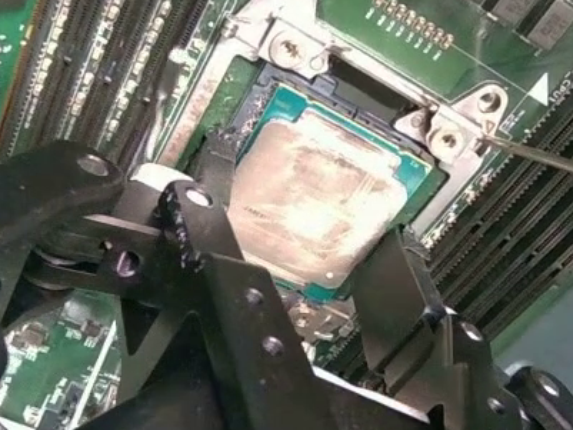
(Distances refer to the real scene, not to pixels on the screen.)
Query: How far is the spot at pixel (113,392) to the spot at pixel (252,177)? No need to be exact.
Result: 4 inches.
Query: nearer the camera? the spot at pixel (113,392) or the spot at pixel (219,93)
Result: The spot at pixel (219,93).
Query: The spot at pixel (440,392) further away than the spot at pixel (353,37)?
Result: Nope.
Query: I need the actual distance from the spot at pixel (219,93) to the spot at pixel (303,277), not the on-screen one. No need to be exact.
Result: 2 inches.
Query: In this picture, how far from the camera is the spot at pixel (252,177)? No need to be exact.
Result: 6 inches.
Query: How far from the camera would you say the spot at pixel (542,116) is? No need to be exact.
Result: 6 inches.
Query: What's the length of the vector from the spot at pixel (440,392) to the spot at pixel (542,116)? No need to be exact.
Result: 3 inches.
